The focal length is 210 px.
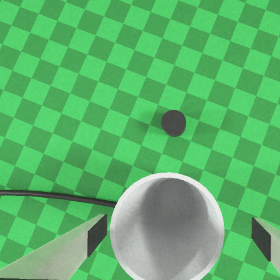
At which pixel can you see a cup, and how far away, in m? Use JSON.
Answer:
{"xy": [166, 228], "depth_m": 0.186}

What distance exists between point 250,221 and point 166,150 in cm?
11.2

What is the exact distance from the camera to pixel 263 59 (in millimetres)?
200

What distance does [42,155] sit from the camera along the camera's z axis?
243 millimetres

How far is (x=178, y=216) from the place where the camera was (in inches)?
8.04

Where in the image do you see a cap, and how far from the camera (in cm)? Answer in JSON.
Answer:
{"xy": [174, 123], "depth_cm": 19.0}

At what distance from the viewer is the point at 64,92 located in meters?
0.244

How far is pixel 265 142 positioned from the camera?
19.4 cm

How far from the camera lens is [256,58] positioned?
0.662 ft

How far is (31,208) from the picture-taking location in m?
0.242

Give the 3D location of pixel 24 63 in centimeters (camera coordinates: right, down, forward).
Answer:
(-12.2, -8.5, 25.6)

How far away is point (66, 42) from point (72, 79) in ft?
0.139

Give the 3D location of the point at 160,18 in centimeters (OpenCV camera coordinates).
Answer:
(2.5, -13.4, 22.7)

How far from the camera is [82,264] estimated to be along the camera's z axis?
225 mm

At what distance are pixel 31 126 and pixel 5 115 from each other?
32 mm
